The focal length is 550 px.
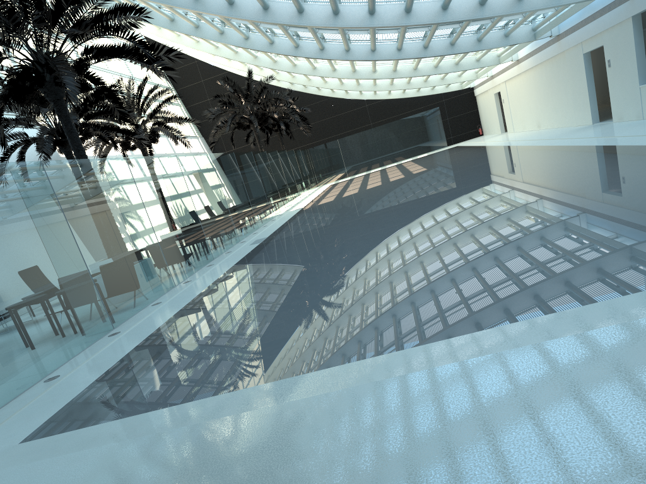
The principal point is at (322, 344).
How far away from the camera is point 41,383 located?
262 inches

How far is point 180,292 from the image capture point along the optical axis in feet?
34.5

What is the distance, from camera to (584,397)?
9.04 feet

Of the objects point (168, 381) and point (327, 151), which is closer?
point (168, 381)

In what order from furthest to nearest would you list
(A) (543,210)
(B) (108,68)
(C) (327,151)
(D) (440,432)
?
1. (C) (327,151)
2. (B) (108,68)
3. (A) (543,210)
4. (D) (440,432)

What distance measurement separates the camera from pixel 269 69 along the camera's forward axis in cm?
3200

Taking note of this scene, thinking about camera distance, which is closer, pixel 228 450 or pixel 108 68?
pixel 228 450

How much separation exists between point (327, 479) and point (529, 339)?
1.78 metres

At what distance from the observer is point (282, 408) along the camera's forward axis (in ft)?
12.4

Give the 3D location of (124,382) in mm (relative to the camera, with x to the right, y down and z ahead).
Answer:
(-2070, 403, 5738)

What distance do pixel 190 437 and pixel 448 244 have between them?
4.95 metres

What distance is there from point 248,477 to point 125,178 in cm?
894

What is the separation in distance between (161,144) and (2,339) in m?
28.2

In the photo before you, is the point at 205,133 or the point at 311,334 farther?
the point at 205,133

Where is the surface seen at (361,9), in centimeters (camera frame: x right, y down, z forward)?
(102, -892, 1466)

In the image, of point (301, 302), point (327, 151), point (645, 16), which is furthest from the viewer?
point (327, 151)

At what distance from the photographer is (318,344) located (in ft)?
16.4

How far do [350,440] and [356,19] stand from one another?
14935mm

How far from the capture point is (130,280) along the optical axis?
9586mm

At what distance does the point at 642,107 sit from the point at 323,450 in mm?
16523

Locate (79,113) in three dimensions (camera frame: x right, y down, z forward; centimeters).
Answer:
(-733, -693, 1652)

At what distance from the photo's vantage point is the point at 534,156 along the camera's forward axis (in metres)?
15.0

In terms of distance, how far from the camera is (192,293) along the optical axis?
10075mm
